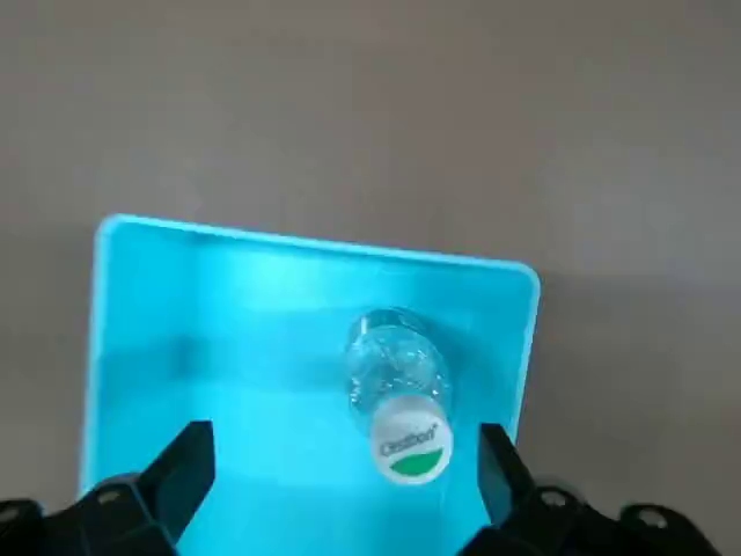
Operator: Relative to the hand, does the lid at (410, 434) fall on the left or right?
Robot: right
Operator: vertical offset of the lid at (410, 434) from the tool axis in the gripper's own frame? Measure in millimetres.
Robot: 9 down
